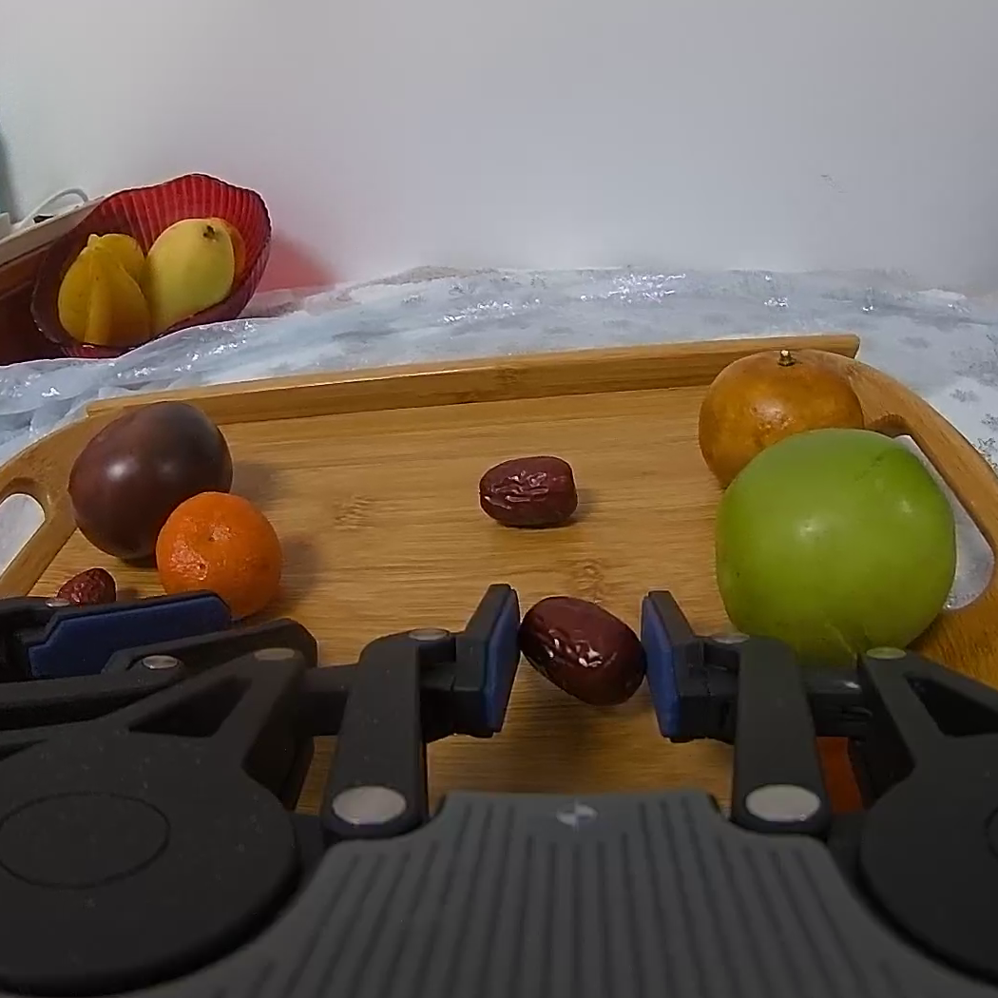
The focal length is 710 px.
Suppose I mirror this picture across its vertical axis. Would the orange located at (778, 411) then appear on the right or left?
left

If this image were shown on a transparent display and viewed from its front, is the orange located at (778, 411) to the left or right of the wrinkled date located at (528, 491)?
right

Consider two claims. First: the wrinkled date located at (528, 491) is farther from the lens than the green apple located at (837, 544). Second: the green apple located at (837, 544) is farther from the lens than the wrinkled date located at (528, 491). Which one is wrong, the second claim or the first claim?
the second claim

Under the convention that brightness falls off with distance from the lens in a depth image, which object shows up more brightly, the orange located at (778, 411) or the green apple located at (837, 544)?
the green apple

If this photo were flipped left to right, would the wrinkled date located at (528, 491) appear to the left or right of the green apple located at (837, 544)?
right

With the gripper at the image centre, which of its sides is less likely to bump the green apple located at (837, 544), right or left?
left

